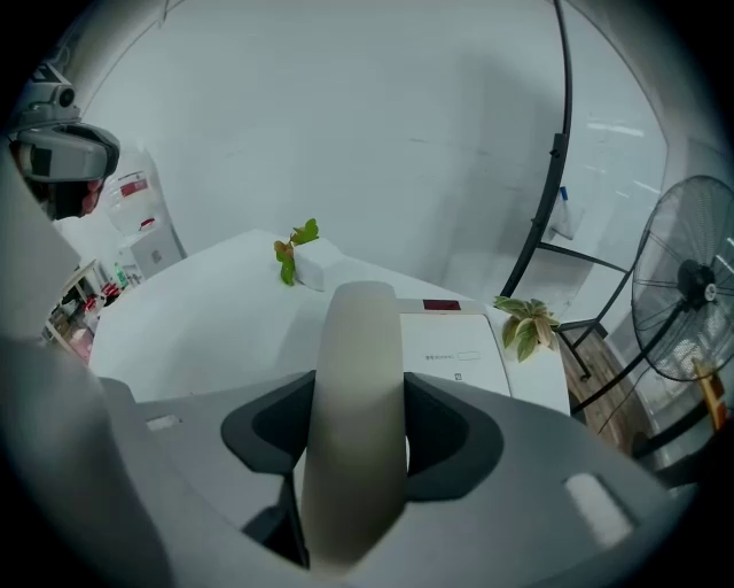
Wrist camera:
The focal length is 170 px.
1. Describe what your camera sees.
I see a white table by a pale wall, holding leafy plants and a flat white box, with a gripper in front and a black fan off to the right.
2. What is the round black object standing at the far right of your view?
It's a fan with a wire cage.
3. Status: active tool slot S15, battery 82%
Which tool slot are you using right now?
I'm using tool slot S15.
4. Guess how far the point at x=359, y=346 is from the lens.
9.8 centimetres
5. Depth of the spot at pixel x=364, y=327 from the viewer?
10.4 centimetres
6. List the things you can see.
White table, two leafy plants, flat white box, fan, water jug, black metal stand, gripper
